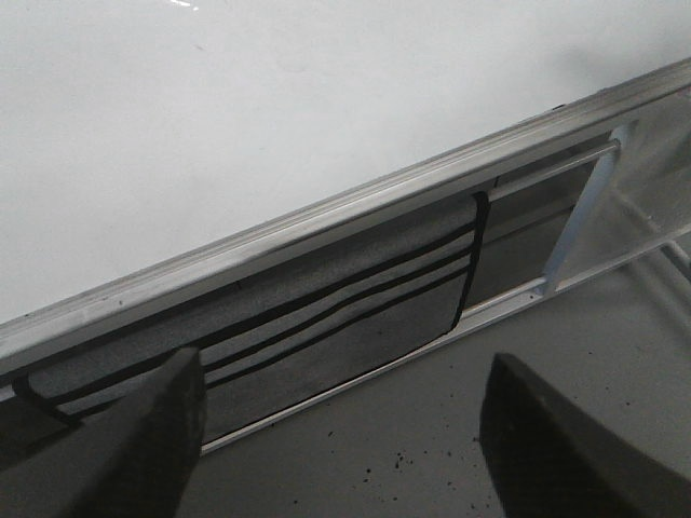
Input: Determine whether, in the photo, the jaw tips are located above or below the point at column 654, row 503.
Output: above
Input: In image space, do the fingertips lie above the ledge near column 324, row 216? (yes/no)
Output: no
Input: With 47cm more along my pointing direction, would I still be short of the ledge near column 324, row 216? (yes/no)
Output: no
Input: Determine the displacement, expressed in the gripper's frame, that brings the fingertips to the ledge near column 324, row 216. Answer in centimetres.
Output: 1.0 left, 3.1 down, 21.4 forward
